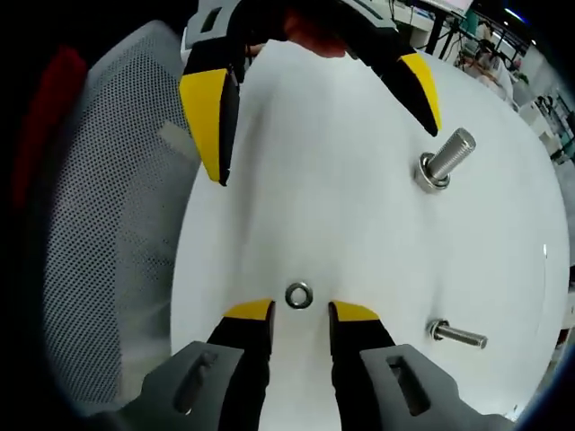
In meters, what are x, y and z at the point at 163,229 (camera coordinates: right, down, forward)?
(-0.157, 0.012, 0.190)

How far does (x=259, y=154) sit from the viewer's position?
0.161 metres

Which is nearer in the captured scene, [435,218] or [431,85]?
[431,85]

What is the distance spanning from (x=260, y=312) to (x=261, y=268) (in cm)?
4.9

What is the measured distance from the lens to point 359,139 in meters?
0.160

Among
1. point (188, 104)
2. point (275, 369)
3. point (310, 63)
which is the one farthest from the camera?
point (310, 63)

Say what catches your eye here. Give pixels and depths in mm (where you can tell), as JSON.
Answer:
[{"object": "mesh chair", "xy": [109, 225]}, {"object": "small washer", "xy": [298, 294], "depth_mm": 126}]

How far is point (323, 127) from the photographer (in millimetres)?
167

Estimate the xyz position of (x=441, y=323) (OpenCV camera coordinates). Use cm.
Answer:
(11.9, 8.4, 10.2)

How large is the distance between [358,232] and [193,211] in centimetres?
13.7

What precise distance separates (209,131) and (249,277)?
0.103 meters

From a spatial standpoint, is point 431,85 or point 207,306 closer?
point 431,85

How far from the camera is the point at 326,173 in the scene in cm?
15.1

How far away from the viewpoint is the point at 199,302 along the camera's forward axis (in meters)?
0.128

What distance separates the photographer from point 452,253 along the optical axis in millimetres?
123

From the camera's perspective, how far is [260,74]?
0.205 metres

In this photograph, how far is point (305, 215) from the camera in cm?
14.2

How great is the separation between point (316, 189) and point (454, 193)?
0.141 metres
